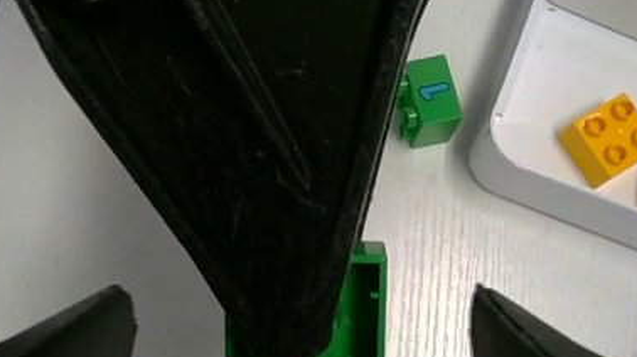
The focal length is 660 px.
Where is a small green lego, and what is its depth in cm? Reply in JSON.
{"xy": [427, 101], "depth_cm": 29.5}
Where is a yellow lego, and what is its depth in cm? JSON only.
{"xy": [610, 137], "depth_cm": 30.5}
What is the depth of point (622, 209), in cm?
27.7
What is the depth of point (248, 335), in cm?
12.2
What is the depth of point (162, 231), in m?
0.31
